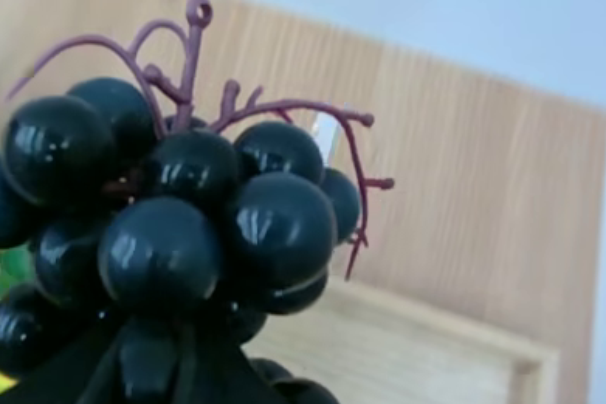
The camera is 301 mm above the tabletop.
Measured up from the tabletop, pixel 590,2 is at 75 mm.
